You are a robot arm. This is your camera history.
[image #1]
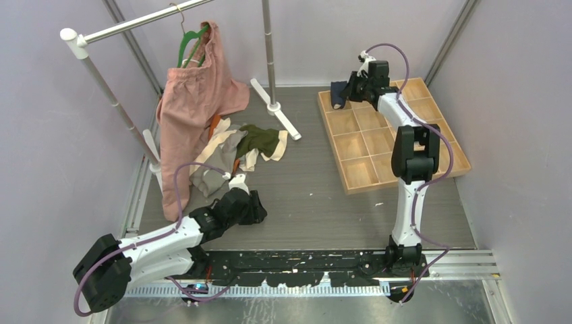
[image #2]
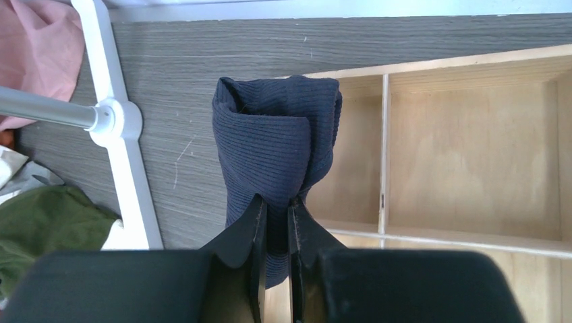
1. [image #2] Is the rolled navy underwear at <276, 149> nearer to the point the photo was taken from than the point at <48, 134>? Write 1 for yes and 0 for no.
1
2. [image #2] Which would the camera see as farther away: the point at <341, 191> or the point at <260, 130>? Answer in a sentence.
When the point at <341, 191> and the point at <260, 130> are compared by camera distance, the farther is the point at <341, 191>.
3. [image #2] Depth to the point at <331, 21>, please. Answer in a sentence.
The photo places the point at <331, 21> at a depth of 261 millimetres.
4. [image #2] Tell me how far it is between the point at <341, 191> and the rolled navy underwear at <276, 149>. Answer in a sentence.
As the crow flies, the point at <341, 191> to the rolled navy underwear at <276, 149> is 140 millimetres.
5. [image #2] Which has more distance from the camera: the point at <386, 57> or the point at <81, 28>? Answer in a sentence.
Of the point at <81, 28> and the point at <386, 57>, the one sitting further away is the point at <81, 28>.
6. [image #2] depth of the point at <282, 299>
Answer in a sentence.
The estimated depth of the point at <282, 299> from the camera is 257 millimetres.
